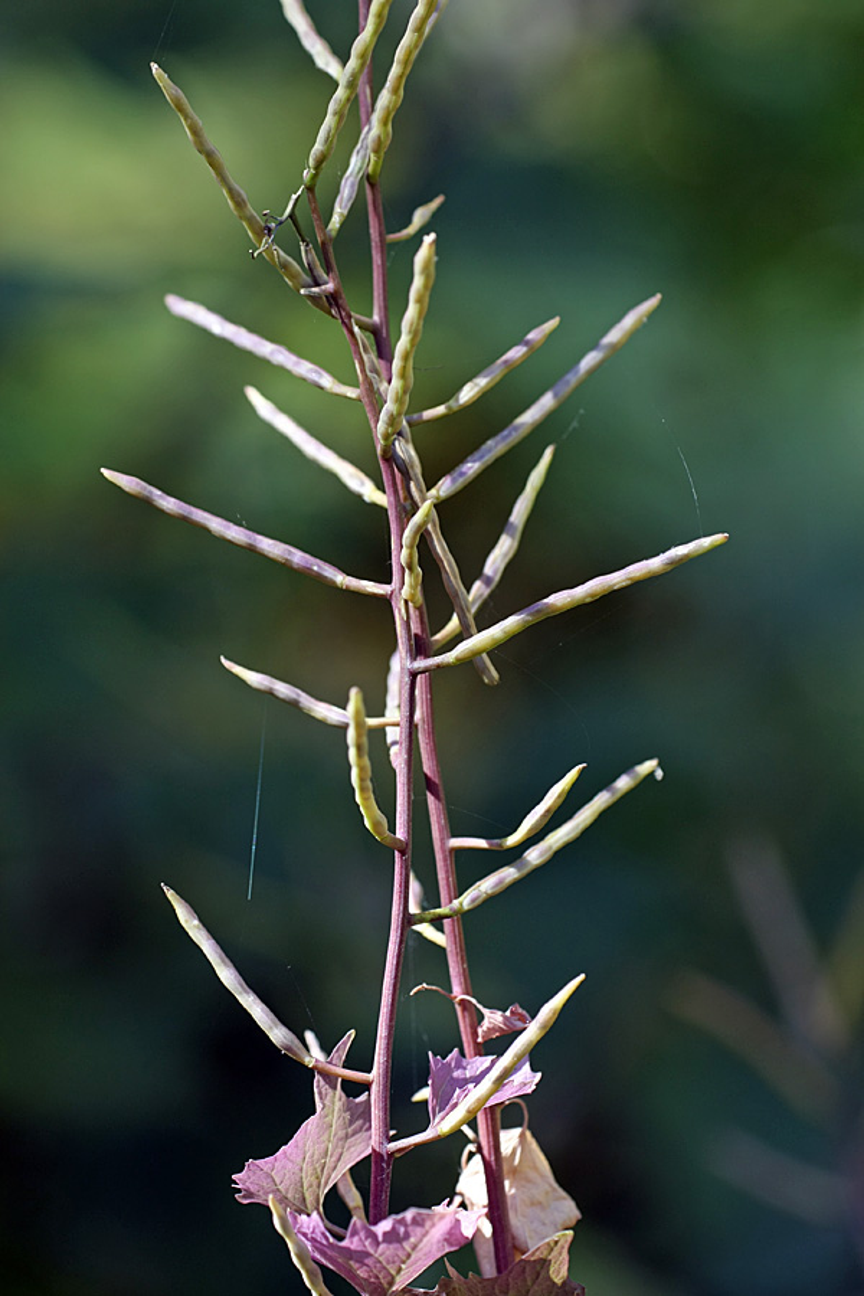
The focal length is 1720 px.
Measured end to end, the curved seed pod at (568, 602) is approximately 52 millimetres.
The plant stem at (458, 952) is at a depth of 282 millimetres.
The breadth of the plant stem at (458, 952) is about 3 millimetres.
